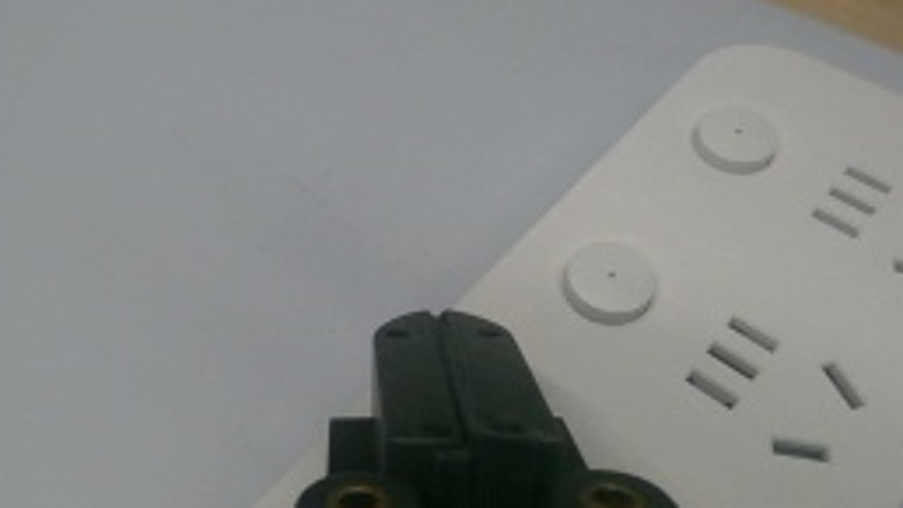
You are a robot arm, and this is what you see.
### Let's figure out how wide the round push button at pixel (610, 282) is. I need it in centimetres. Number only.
1.4

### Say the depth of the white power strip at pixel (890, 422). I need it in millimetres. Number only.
111

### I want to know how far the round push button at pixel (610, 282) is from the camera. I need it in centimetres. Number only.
12.3

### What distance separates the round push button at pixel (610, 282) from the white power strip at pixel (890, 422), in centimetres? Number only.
4.5

